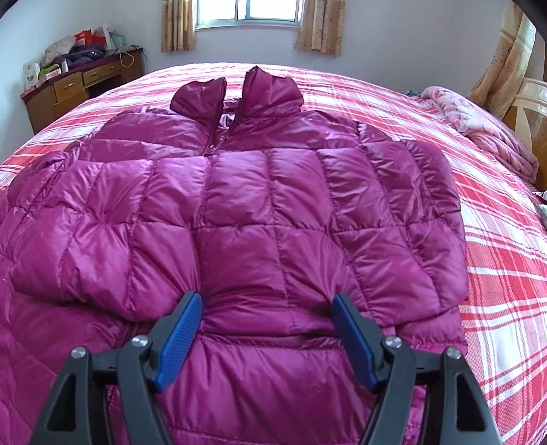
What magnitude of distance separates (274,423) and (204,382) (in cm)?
3.6

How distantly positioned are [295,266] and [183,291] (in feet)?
0.20

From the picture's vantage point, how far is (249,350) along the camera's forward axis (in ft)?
0.31

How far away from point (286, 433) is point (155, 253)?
0.12 m

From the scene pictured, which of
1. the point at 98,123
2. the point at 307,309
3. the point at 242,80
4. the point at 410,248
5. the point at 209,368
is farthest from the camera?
the point at 242,80

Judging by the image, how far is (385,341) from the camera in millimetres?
70

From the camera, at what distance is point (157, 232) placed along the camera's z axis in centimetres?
12.8

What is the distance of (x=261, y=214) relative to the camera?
0.14 meters

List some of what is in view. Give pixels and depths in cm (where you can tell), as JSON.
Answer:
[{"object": "red plaid bed", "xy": [513, 281]}, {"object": "magenta quilted puffer jacket", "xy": [256, 206], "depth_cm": 14.4}]

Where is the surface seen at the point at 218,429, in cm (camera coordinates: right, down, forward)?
(-2.3, 8.8, 6.5)

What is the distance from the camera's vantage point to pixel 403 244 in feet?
0.44

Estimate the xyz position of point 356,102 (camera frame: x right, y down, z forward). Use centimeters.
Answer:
(20.5, -29.8, 48.5)

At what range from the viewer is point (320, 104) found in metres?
0.41

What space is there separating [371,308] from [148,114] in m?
0.30

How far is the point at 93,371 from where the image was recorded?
0.158 ft

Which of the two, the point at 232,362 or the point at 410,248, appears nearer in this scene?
the point at 232,362

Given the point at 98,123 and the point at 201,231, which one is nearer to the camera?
the point at 201,231

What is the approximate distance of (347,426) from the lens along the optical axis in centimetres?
6.8
